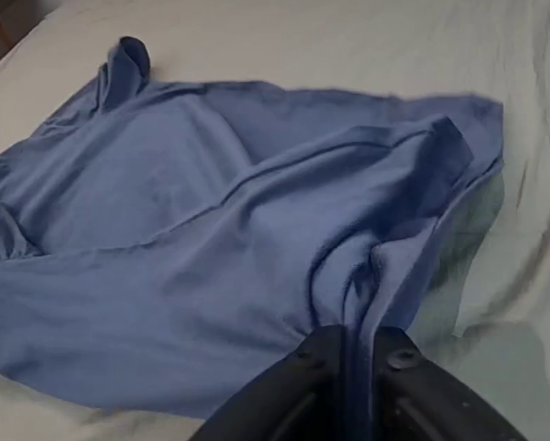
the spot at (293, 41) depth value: 585 mm
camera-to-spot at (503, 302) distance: 258 mm
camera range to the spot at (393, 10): 580 mm
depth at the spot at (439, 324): 267 mm
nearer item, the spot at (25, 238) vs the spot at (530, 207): The spot at (530, 207)
